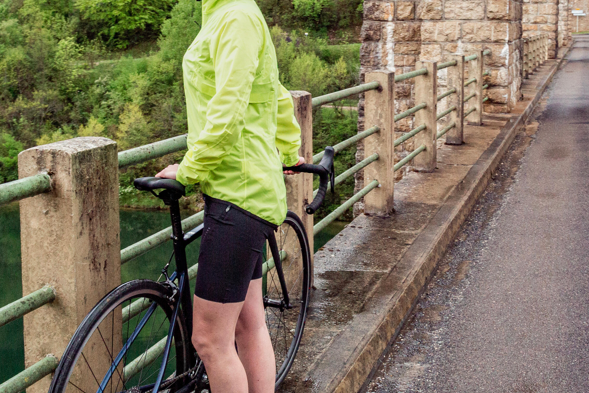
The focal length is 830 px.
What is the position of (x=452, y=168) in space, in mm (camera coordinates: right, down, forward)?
(1507, -274, 7784)

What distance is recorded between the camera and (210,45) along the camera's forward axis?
2162mm

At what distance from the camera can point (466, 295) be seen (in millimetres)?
4870

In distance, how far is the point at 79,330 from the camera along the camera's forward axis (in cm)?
213

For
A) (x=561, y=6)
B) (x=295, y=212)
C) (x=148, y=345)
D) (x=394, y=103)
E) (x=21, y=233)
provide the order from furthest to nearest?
1. (x=561, y=6)
2. (x=394, y=103)
3. (x=295, y=212)
4. (x=148, y=345)
5. (x=21, y=233)

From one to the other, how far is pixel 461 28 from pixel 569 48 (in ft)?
98.2

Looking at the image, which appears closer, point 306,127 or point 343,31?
point 306,127

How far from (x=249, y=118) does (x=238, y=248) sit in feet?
1.16

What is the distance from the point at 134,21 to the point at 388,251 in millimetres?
53975

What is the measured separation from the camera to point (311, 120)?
3940 mm

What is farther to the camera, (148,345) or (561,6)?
(561,6)

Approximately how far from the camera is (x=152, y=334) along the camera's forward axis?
2560mm

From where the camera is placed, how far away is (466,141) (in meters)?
9.52

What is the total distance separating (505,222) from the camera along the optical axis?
6.54 m

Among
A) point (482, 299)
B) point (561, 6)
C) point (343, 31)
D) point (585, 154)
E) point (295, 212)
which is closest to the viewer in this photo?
point (295, 212)

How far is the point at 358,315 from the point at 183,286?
1648 millimetres

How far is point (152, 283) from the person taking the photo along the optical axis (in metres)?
2.39

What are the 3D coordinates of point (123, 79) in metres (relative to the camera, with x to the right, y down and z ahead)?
(-8.75, -6.08, 42.83)

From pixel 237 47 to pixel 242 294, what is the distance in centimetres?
66

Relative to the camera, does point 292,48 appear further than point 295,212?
Yes

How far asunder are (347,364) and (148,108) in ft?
124

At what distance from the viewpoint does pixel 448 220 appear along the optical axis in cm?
587

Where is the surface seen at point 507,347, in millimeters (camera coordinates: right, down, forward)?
(1046, 734, 4069)
